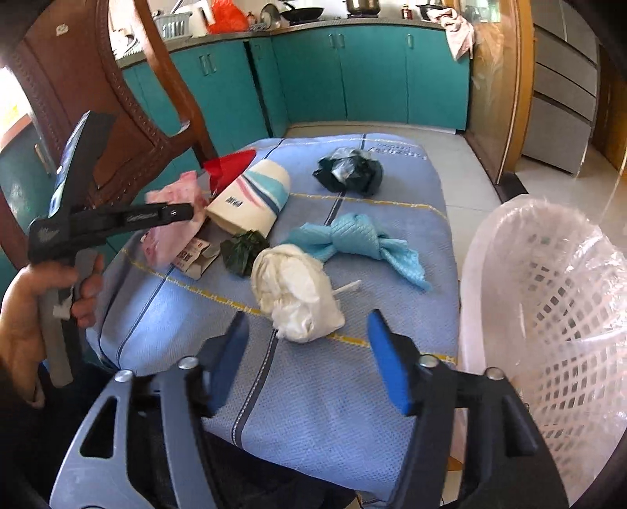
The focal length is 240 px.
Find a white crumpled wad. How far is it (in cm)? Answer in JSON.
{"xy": [294, 292], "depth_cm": 15.1}
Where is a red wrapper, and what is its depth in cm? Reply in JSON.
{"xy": [229, 166], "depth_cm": 26.1}
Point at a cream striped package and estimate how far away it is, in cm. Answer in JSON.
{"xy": [251, 200], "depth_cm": 23.9}
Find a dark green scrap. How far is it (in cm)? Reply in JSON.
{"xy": [241, 251], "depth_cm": 21.5}
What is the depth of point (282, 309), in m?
0.147
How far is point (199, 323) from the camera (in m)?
0.192
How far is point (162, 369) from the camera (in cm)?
16.5
